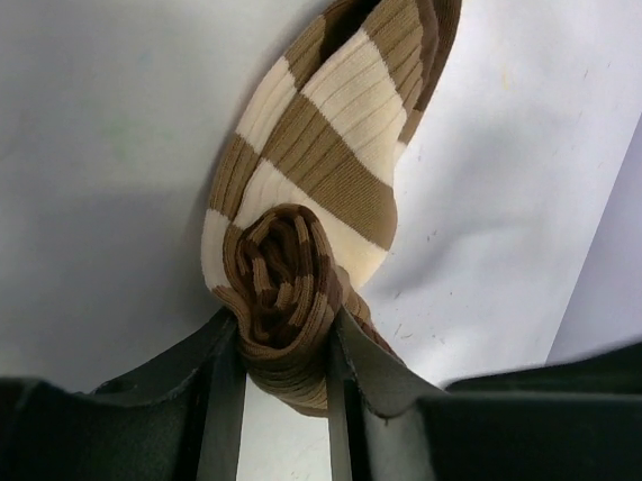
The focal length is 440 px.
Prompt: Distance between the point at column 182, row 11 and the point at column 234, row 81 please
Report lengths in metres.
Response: 0.023 m.

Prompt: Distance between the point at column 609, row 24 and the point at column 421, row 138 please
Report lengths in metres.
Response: 0.261 m.

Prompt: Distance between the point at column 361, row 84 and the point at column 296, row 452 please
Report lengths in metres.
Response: 0.179 m.

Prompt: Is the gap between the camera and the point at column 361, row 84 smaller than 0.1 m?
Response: Nope.

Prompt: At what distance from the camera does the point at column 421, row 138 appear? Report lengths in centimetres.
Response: 21.1 cm.

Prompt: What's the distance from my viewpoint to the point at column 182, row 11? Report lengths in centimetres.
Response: 11.1 cm.

